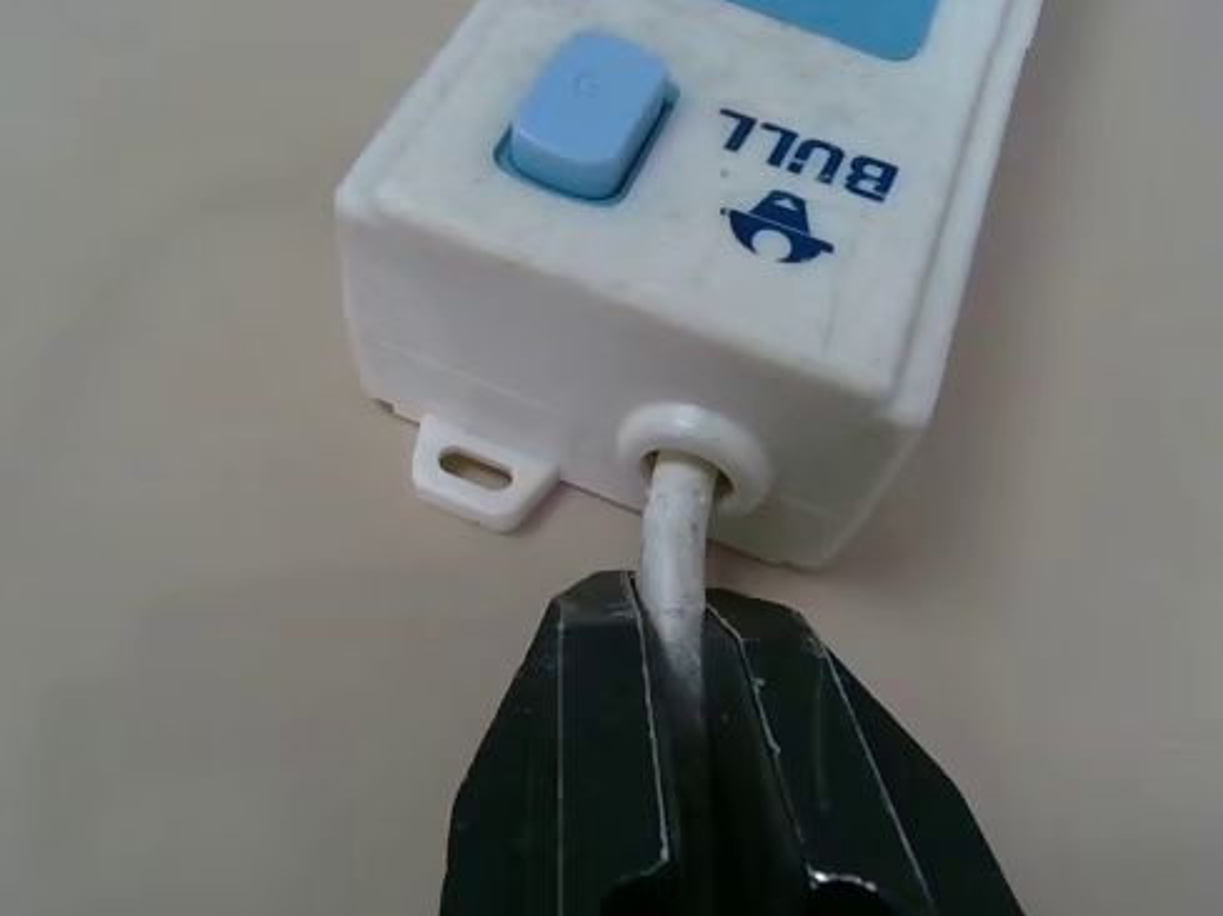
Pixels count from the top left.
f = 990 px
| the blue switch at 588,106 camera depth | 9.6 cm |
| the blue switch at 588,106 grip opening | 1.3 cm |
